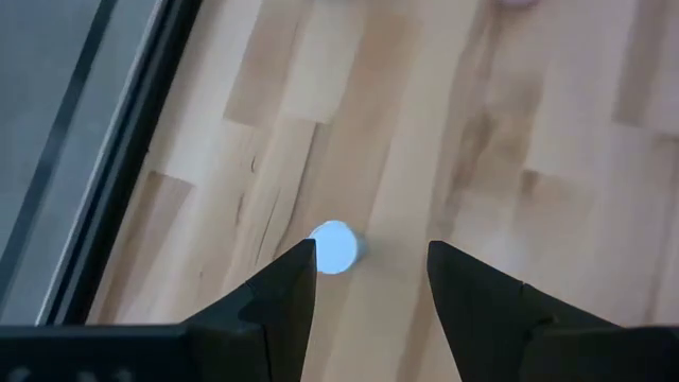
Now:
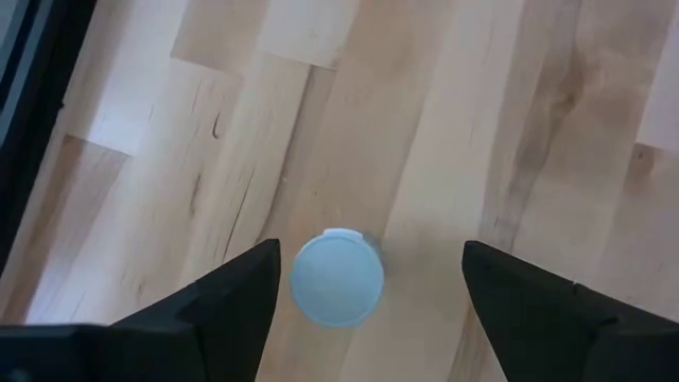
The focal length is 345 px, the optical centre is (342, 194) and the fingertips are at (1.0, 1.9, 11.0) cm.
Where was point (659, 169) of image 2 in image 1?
[539, 186]
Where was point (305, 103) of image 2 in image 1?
[312, 147]
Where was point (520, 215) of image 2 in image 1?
[454, 218]
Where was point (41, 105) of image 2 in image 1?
[139, 149]
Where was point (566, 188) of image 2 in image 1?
[483, 199]
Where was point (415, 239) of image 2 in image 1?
[386, 235]
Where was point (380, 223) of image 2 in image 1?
[363, 225]
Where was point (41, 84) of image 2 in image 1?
[138, 137]
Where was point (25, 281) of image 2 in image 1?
[120, 275]
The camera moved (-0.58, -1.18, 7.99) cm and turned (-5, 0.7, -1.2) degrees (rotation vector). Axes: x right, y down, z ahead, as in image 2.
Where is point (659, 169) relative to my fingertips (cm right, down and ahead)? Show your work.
Match in image 1: (539, 186)
Lens distortion: small
Without the rotation = (539, 186) rotated by (5, -0.7, 1.2) degrees = (535, 160)
Shift in x = 535 - 659 = -124 px
Pixels from centre = 535 - 342 = 193 px
Depth = (focal length * move right - pixels from centre * move ahead) / shift = (345 * (-0.58) - 193 * 7.99) / (-124) = (-200.1 - 1542.07) / (-124) = -1742.17 / (-124) = 14.0 cm
Right of the camera = (x - centre x) * depth / focal length = (659 - 342) * 14.0 / 345 = 12.9 cm
Down from the camera = (y - centre y) * depth / focal length = (169 - 194) * 14.0 / 345 = -1.0 cm
Offset = (right, down, depth) - fingertips = (12.9, -1.0, 14.0) - (1.0, 1.9, 11.0) = (11.9, -2.9, 3.0) cm
Is that point where the fingertips would close? no
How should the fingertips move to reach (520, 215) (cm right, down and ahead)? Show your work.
Match in image 1: (454, 218)
Lens distortion: small
Without the rotation = (454, 218) rotated by (5, -0.7, 1.2) degrees = (449, 190)
Shift in x = 449 - 520 = -71 px
Pixels from centre = 449 - 342 = 107 px
Depth = (focal length * move right - pixels from centre * move ahead) / shift = (345 * (-0.58) - 107 * 7.99) / (-71) = (-200.1 - 854.93) / (-71) = -1055.03 / (-71) = 14.9 cm
Right of the camera = (x - centre x) * depth / focal length = (520 - 342) * 14.9 / 345 = 7.7 cm
Down from the camera = (y - centre y) * depth / focal length = (215 - 194) * 14.9 / 345 = 0.9 cm
Offset = (right, down, depth) - fingertips = (7.7, 0.9, 14.9) - (1.0, 1.9, 11.0) = (6.7, -1.0, 3.9) cm
Is that point where the fingertips would close? no
